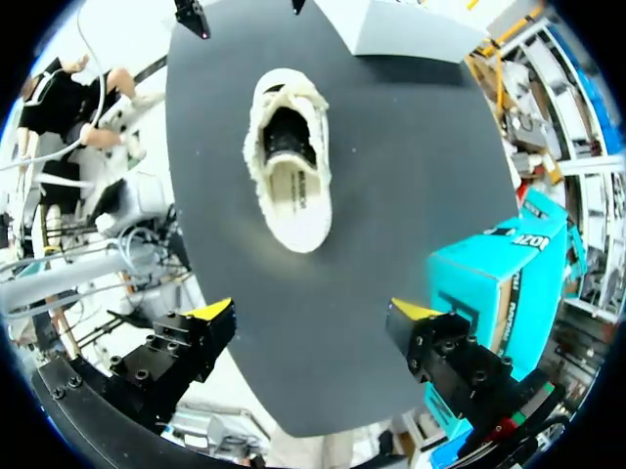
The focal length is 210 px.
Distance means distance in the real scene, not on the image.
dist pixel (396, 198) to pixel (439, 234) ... 99 mm
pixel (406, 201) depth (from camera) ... 292 mm
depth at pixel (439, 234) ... 298 mm
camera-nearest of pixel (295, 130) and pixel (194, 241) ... pixel (295, 130)
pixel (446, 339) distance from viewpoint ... 62 mm
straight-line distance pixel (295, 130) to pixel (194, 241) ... 222 mm
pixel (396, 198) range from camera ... 292 mm
